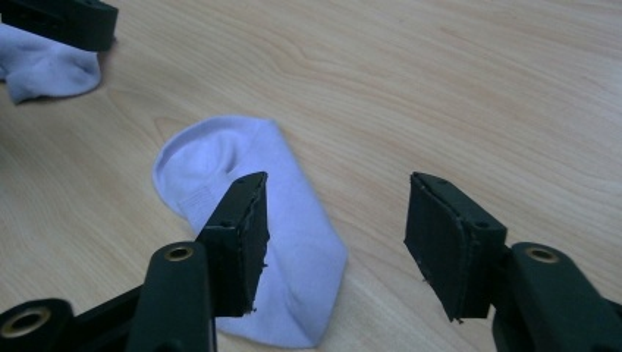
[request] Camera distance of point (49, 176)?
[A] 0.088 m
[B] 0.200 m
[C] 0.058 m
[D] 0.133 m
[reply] B
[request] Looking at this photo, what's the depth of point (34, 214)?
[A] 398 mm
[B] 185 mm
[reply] B
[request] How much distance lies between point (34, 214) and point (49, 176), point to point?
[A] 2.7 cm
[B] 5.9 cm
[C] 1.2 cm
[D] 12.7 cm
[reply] A
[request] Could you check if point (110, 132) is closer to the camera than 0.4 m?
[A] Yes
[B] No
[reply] A
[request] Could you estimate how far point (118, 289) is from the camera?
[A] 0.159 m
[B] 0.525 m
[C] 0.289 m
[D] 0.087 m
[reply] A
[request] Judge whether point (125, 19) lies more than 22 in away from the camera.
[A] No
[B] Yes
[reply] A
